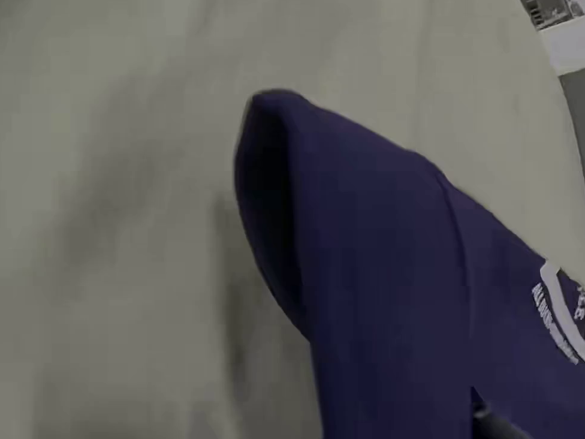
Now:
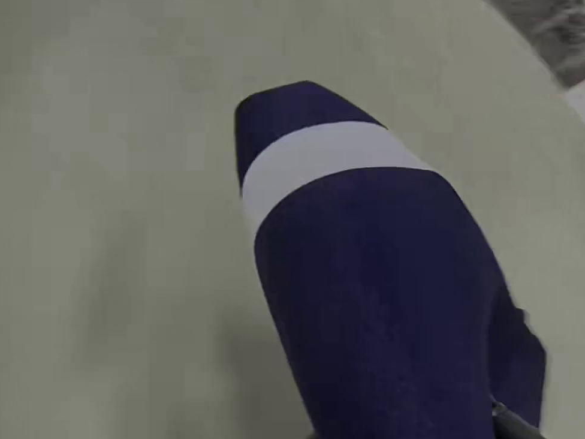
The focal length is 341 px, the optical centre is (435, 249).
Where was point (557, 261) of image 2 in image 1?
[485, 59]
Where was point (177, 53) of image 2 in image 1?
out of view
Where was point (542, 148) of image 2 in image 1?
out of view
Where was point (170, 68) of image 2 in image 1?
out of view
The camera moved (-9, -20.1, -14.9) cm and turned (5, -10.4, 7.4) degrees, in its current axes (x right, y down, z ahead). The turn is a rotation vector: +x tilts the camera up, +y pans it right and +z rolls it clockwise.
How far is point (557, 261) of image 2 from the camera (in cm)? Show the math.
In image 1: (485, 59)
Lens distortion: too large to triangulate
Depth ~ 47.8 cm
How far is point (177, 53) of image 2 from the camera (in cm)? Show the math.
In image 1: out of view, so can't triangulate
Depth ~ 16.4 cm
